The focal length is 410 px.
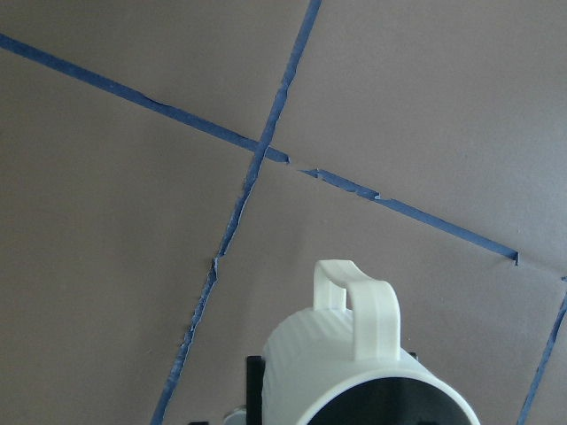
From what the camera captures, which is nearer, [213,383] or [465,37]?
[213,383]

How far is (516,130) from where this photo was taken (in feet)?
1.431

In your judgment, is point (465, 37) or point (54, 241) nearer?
point (54, 241)

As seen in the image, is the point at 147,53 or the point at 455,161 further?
the point at 455,161

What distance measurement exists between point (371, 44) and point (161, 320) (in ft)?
1.045

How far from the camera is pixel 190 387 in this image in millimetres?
375

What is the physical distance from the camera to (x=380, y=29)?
39.0 cm

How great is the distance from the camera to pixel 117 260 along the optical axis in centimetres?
35.0

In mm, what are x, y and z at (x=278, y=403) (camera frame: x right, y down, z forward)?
(-2, 84, 183)

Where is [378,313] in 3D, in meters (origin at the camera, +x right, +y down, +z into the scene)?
(0.040, 0.042, 0.173)

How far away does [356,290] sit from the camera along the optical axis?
17.6 centimetres

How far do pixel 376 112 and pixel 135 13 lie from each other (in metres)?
0.228

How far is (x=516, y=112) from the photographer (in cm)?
43.4

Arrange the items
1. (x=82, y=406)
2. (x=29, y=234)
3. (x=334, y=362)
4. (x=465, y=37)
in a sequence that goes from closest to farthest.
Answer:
(x=334, y=362) → (x=29, y=234) → (x=82, y=406) → (x=465, y=37)

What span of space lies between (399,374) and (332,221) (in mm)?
227

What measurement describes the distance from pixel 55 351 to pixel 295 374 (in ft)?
0.834

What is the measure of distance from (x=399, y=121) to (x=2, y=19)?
0.346 meters

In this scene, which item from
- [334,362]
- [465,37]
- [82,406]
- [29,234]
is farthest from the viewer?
[465,37]

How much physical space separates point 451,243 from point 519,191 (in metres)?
0.098

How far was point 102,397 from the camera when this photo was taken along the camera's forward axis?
35.6 cm

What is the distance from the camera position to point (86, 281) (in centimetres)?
34.5

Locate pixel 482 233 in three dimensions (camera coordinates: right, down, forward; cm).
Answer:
(21.0, 2.0, 43.7)

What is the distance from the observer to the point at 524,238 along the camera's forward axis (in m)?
0.451
